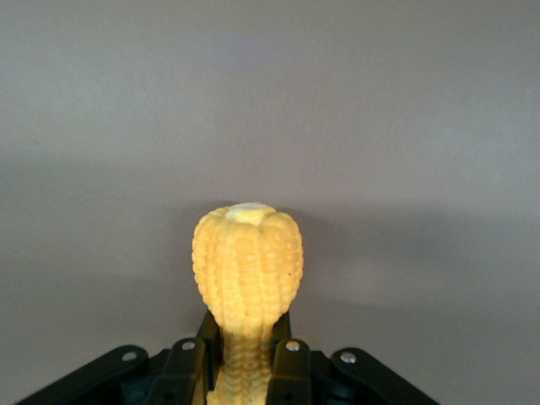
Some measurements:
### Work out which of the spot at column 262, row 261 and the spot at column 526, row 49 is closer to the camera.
the spot at column 262, row 261

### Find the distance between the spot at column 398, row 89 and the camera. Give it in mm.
about 170 mm

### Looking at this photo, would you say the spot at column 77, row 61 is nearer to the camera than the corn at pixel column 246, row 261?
no

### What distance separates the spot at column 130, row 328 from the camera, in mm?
about 191 mm

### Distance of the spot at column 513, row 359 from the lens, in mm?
about 190 mm

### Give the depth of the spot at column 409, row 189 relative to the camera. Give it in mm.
about 178 mm

